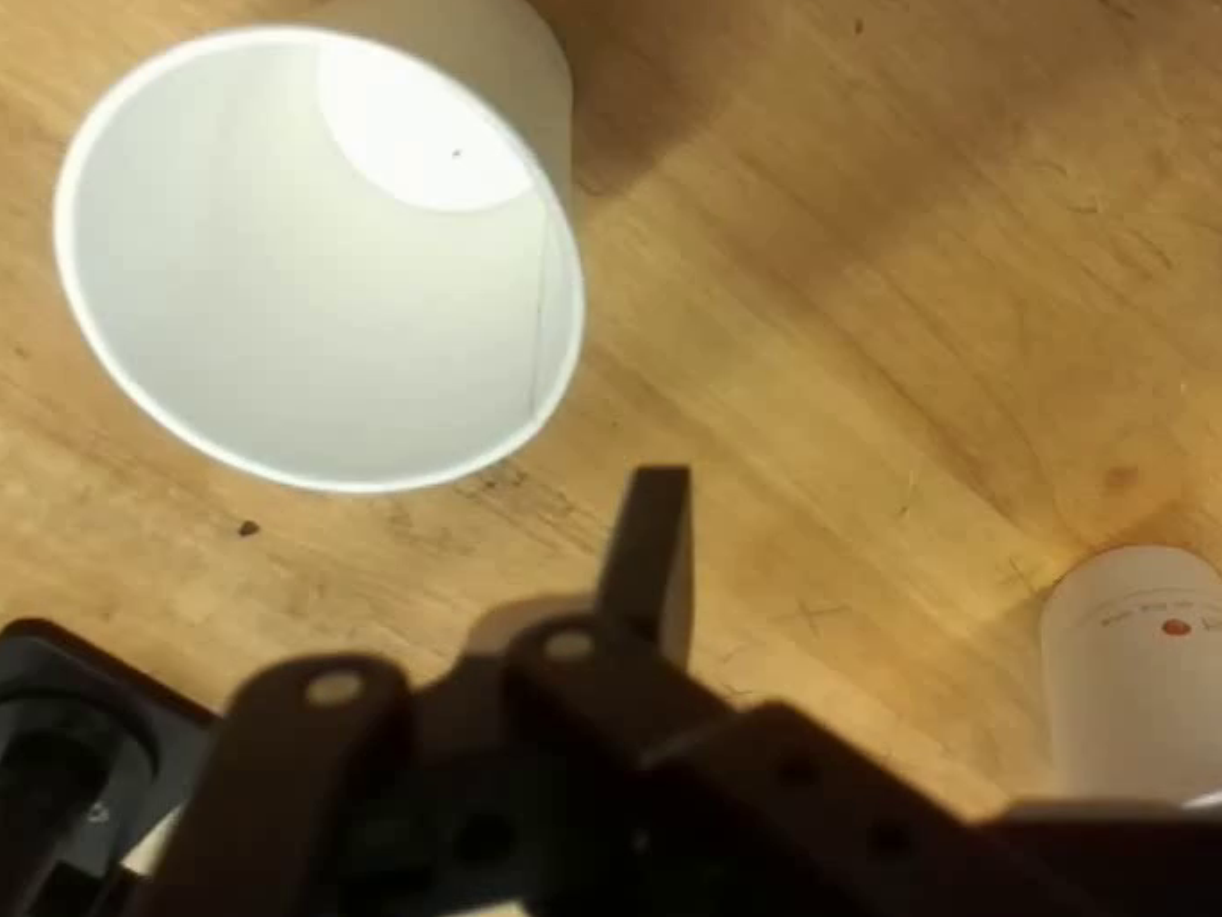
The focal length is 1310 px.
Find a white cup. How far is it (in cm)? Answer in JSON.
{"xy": [315, 231], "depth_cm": 29.7}
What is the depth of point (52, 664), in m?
0.40
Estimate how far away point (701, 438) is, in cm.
37.1
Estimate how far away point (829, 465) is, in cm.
37.7
